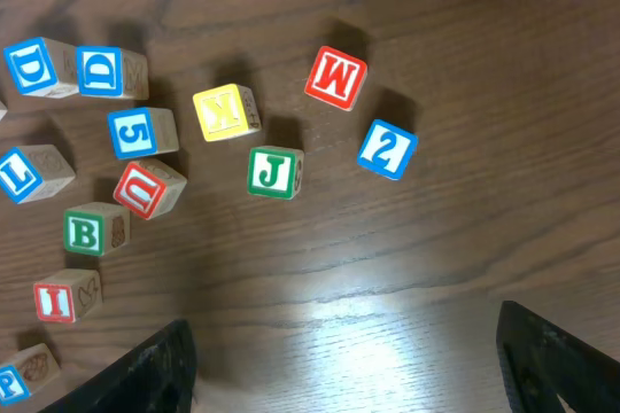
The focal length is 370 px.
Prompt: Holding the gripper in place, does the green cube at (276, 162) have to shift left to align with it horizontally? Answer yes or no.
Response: no

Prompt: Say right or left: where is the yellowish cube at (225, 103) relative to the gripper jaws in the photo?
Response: left

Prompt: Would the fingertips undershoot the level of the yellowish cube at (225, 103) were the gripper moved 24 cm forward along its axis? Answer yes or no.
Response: no

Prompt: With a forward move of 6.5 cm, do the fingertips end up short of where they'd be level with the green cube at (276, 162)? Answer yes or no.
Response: yes

